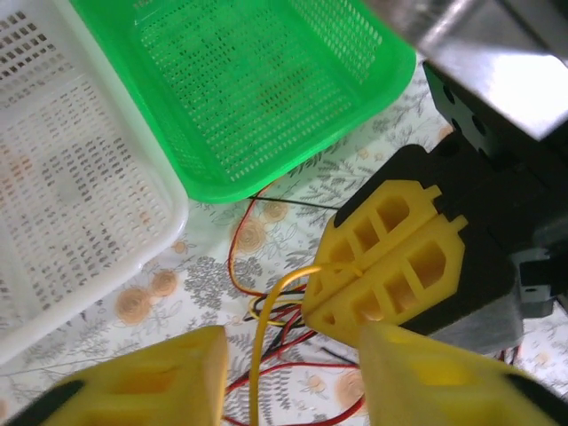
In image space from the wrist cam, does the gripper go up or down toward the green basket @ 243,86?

Up

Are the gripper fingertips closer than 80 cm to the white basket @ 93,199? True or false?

True

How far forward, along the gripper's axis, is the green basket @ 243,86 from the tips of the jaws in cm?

38.8 cm

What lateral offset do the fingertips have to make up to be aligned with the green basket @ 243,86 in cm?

Left by 5.8 cm

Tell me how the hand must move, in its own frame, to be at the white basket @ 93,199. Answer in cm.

Left by 23.3 cm, down by 9.1 cm and forward by 30.5 cm

